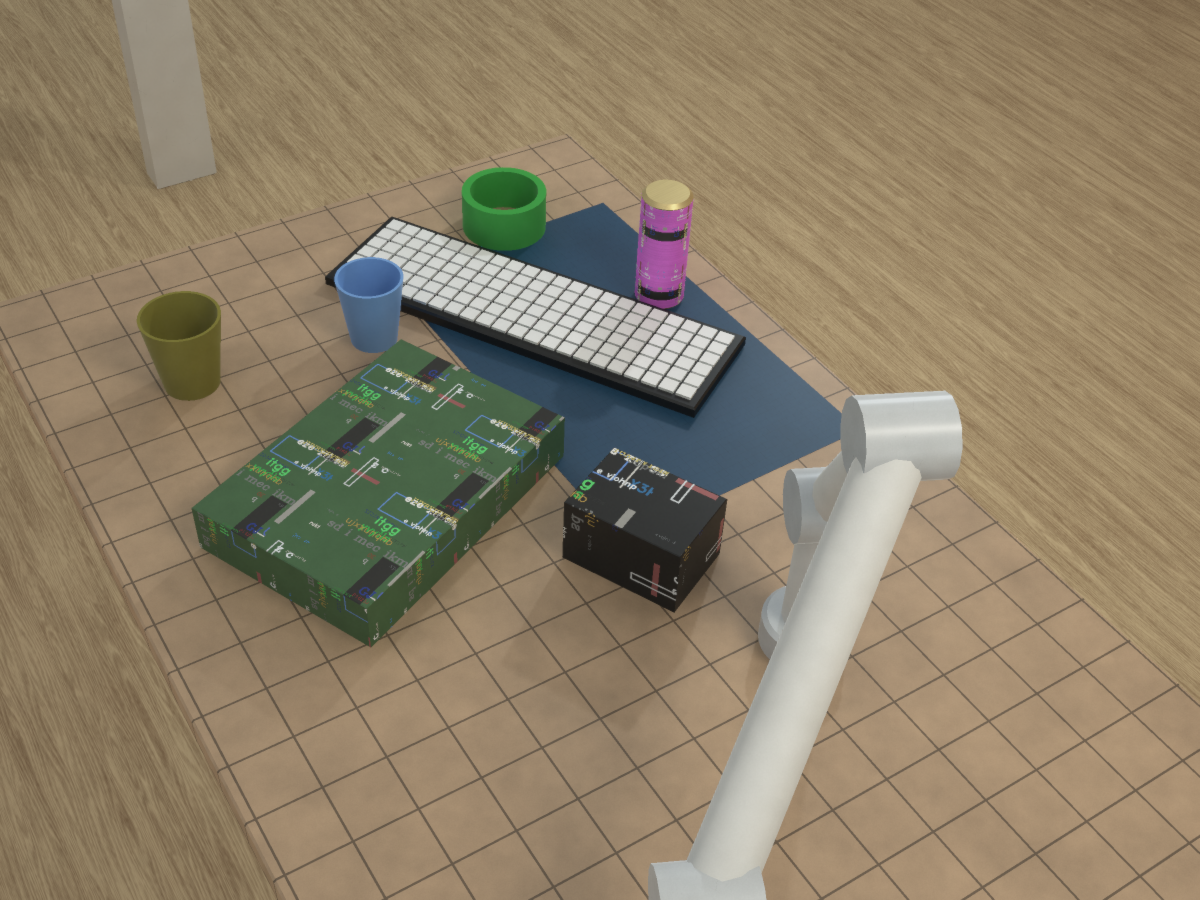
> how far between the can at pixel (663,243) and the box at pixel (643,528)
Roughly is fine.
about 0.4 meters
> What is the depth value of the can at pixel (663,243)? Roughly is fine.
about 1.5 meters
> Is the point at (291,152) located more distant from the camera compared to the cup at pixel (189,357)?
yep
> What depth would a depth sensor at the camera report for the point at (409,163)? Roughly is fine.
about 3.3 meters
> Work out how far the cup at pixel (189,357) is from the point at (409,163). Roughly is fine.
about 2.0 meters
